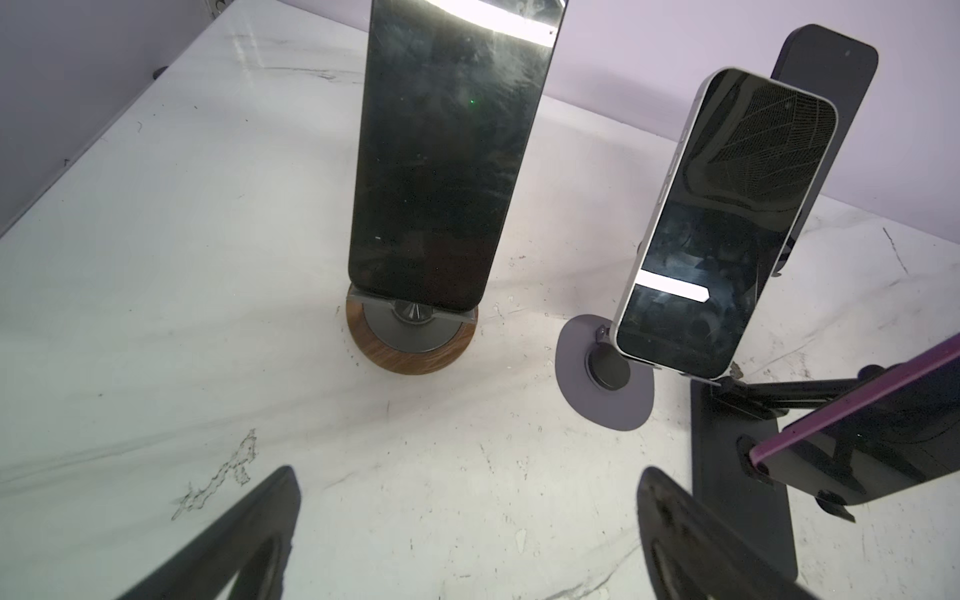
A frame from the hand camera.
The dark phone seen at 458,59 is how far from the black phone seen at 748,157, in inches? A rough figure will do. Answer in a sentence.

The straight-line distance between the black phone seen at 748,157 and the dark phone seen at 458,59 is 6 in.

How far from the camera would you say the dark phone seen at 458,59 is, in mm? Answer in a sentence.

Measured from the camera, the dark phone seen at 458,59 is 134 mm away.

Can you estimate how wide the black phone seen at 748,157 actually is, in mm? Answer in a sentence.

The width across the black phone seen at 748,157 works out to 73 mm.

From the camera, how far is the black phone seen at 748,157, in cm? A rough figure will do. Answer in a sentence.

The black phone seen at 748,157 is at a depth of 18 cm.

